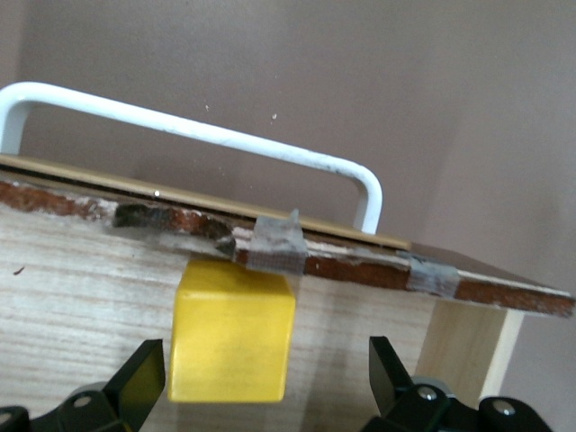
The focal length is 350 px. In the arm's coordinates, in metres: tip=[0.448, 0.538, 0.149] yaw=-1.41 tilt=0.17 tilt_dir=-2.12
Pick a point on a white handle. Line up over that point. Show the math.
White handle: at (208, 136)
Going straight down, the gripper lands at: (267, 344)
Error right in the image ≈ -0.022 m
Error up in the image ≈ 0.096 m
Image right, in the arm's axes = (cos(yaw), sin(yaw)) = (cos(-1.41), sin(-1.41)) = (0.160, -0.987)
Image up, in the arm's axes = (-sin(yaw), cos(yaw)) = (0.987, 0.160)
Move = error right · image right + error up · image up = -0.022 · (0.160, -0.987) + 0.096 · (0.987, 0.160) = (0.091, 0.037) m
Goal = tip + move = (0.448, 0.538) + (0.091, 0.037) = (0.539, 0.575) m
Length of the move = √(0.091² + 0.037²) = 0.098 m
Lined up to begin with (within 0.02 m)? 0.098 ≥ 0.02, so no
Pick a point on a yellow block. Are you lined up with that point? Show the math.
Yellow block: at (232, 333)
Going straight down, the gripper lands at: (267, 344)
Error right in the image ≈ -0.014 m
Error up in the image ≈ 0.018 m
Image right, in the arm's axes = (cos(yaw), sin(yaw)) = (cos(-1.41), sin(-1.41)) = (0.160, -0.987)
Image up, in the arm's axes = (-sin(yaw), cos(yaw)) = (0.987, 0.160)
Move = error right · image right + error up · image up = -0.014 · (0.160, -0.987) + 0.018 · (0.987, 0.160) = (0.016, 0.017) m
Goal = tip + move = (0.448, 0.538) + (0.016, 0.017) = (0.464, 0.555) m
Length of the move = √(0.016² + 0.017²) = 0.023 m
Lined up (within 0.02 m)? 0.023 ≥ 0.02, so no
